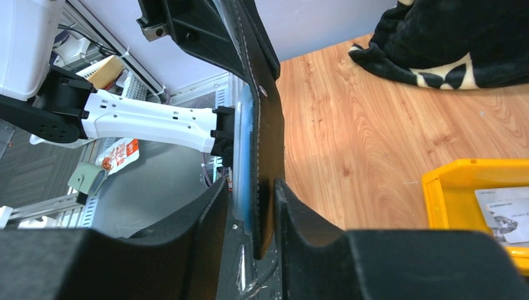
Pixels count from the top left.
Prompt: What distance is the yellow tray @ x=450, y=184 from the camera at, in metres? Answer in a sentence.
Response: Relative to the camera, the yellow tray sits at a depth of 0.398 meters.

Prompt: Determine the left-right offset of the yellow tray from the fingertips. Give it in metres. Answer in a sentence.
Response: The left-right offset of the yellow tray with respect to the end effector is 0.288 meters to the right.

